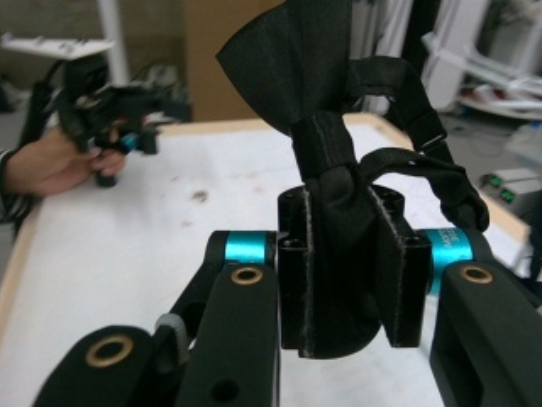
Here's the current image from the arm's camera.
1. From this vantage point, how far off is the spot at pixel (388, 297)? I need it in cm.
Approximately 8.3cm
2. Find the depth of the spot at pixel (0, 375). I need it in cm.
Approximately 26.8cm
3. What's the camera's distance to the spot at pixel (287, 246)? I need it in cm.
Approximately 8.0cm
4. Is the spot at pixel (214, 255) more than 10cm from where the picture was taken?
Nope
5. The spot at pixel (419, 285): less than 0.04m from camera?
Nope
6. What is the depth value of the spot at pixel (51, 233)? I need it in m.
Approximately 0.392m
